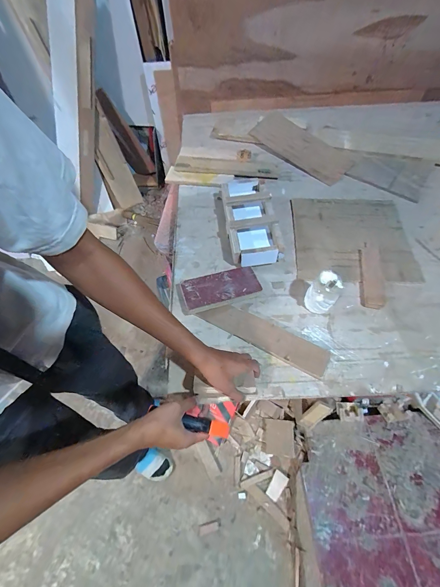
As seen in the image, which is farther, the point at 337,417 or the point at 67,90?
the point at 67,90

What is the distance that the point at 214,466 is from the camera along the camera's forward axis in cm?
103.4

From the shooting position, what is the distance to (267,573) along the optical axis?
33.95 inches

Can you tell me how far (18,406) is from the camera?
1.611ft

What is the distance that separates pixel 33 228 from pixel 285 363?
50.7 cm

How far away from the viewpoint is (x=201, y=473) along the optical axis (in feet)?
3.370

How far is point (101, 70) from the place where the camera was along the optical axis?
1421 millimetres

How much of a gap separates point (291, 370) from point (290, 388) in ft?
0.125

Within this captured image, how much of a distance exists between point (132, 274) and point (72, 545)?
1.178 m

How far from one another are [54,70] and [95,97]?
0.196m

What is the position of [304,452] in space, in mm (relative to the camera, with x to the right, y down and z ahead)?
(339, 637, 1004)

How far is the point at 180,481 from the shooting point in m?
1.022

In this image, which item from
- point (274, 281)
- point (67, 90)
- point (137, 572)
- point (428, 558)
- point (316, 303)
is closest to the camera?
point (316, 303)

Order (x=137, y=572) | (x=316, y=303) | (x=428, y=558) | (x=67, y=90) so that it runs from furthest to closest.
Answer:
(x=67, y=90) > (x=137, y=572) > (x=428, y=558) > (x=316, y=303)

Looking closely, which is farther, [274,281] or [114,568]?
[114,568]

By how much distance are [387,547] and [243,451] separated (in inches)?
20.92

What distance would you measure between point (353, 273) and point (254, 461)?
2.832 ft

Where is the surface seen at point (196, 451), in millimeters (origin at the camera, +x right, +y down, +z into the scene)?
(-99, 669, 1058)

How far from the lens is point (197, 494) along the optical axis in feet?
3.287

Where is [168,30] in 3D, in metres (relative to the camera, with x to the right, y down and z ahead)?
(-0.241, -1.231, 1.173)

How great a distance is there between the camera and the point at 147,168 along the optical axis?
178.1cm

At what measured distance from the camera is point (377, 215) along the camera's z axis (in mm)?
751

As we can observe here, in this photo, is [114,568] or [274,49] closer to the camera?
[114,568]
